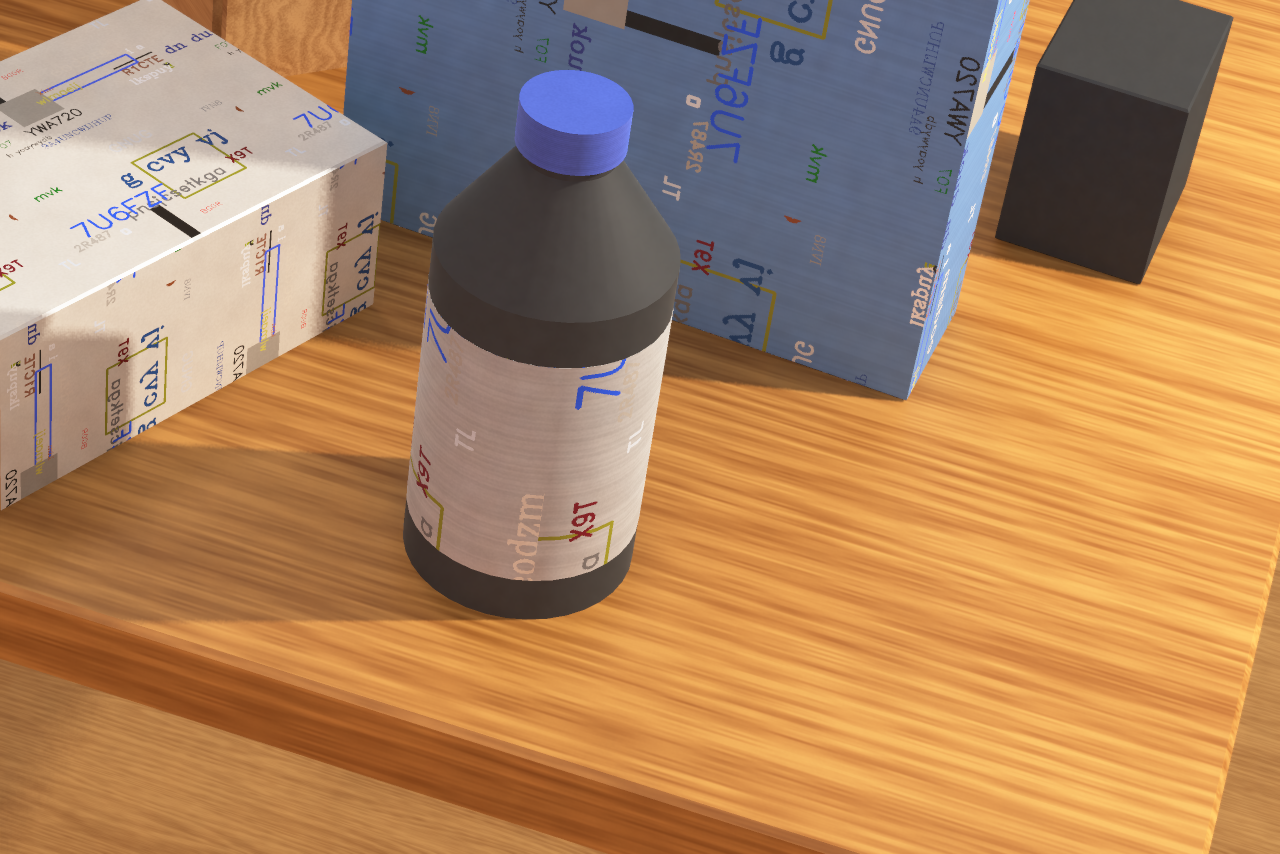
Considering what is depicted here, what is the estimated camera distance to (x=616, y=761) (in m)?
0.85

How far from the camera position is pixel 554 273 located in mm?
817

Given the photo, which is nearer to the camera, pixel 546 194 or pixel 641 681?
pixel 546 194

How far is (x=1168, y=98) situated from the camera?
3.309ft

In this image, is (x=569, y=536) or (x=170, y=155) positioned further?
(x=170, y=155)

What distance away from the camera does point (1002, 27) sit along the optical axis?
91.4 cm

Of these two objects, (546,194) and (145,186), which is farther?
(145,186)

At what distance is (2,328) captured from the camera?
2.809 ft

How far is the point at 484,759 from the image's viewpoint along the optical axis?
851 millimetres

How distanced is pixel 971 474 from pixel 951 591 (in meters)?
0.06

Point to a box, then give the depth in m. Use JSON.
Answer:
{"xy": [1112, 131], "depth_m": 1.019}

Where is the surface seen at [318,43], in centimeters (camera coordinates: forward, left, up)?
(108.0, 11.1, 13.3)

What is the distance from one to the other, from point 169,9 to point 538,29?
0.404 feet

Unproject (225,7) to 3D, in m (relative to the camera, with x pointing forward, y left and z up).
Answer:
(1.054, 0.140, 0.142)

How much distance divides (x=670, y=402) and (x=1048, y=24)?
287 millimetres

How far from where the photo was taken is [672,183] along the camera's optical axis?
0.97 m

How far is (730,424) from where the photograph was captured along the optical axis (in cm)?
96.5

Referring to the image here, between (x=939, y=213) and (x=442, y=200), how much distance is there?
0.17 m
